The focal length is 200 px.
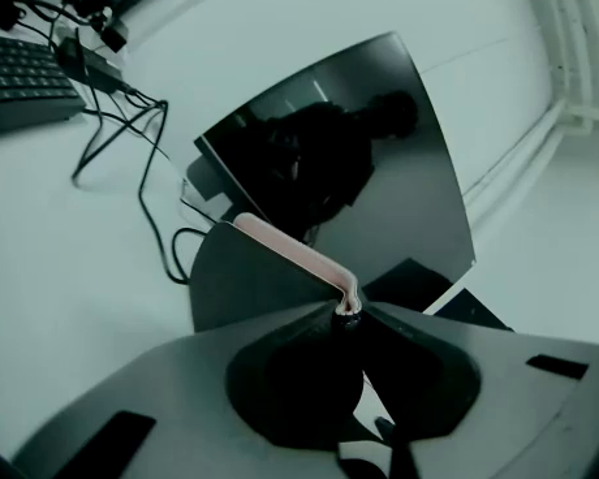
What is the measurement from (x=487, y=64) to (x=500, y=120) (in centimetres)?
26.6

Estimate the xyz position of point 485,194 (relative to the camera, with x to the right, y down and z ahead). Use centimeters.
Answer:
(70.8, -15.3, 53.2)

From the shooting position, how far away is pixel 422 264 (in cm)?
39.0

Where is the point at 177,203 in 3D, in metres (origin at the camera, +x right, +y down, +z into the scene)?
(-0.206, -0.054, 0.314)

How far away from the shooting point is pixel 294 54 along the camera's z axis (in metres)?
0.35

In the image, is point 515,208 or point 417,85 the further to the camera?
point 515,208

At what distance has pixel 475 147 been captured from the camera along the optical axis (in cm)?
52.5

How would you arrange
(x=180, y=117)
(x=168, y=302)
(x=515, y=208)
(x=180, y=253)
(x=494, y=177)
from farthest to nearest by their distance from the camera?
1. (x=515, y=208)
2. (x=494, y=177)
3. (x=180, y=117)
4. (x=180, y=253)
5. (x=168, y=302)

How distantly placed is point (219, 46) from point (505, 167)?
3.647 ft

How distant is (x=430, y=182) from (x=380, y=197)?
0.11m

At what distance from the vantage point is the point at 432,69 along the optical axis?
37.8cm

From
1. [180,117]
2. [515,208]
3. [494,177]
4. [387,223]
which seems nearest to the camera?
[387,223]

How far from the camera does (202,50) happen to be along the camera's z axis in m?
0.32

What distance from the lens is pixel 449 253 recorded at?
0.39 meters

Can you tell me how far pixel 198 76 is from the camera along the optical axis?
351 mm

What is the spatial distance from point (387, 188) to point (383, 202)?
0.03 m

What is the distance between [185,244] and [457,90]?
0.88 metres

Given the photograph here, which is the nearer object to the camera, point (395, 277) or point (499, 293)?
point (395, 277)

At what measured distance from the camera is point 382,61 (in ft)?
0.69

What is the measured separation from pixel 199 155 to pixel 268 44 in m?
0.31

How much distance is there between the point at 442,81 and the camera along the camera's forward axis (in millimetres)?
397

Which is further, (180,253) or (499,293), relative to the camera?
(499,293)

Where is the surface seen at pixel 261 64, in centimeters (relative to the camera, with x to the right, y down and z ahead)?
(-11.1, -39.7, 35.5)
